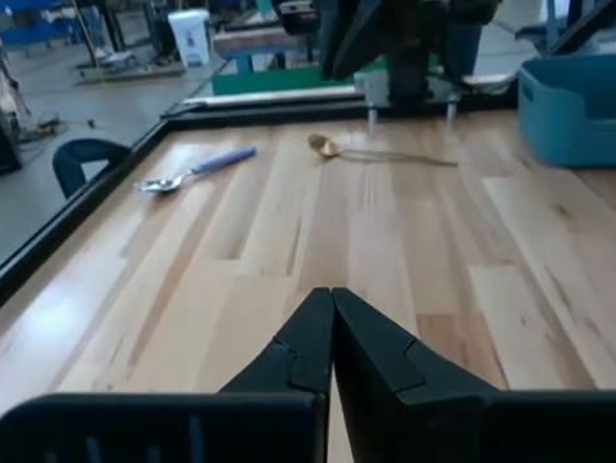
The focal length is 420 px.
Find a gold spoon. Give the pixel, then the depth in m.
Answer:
(376, 153), 0.507 m

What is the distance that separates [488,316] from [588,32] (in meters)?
0.462

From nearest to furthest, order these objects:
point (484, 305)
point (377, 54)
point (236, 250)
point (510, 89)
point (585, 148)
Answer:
point (484, 305), point (377, 54), point (236, 250), point (585, 148), point (510, 89)

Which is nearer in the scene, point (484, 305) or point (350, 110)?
point (484, 305)

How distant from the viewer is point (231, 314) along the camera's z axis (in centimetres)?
29.7

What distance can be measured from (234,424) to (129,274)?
13.64 inches

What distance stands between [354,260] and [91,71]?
5769 millimetres

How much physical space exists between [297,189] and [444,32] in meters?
0.303

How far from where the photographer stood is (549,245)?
1.083 ft

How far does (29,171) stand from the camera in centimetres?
302.9

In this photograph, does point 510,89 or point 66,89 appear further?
point 66,89

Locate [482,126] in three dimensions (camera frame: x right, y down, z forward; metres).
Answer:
(0.224, -0.135, 0.545)

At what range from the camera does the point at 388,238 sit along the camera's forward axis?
35.7 cm

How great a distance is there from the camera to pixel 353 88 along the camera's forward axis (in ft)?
2.310

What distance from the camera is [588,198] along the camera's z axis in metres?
0.380

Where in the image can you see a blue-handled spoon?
(198, 170)

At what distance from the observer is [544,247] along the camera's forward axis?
327 mm

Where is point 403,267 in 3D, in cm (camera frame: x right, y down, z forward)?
(7.3, 2.7, 32.4)

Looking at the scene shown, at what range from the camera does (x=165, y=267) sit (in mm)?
352
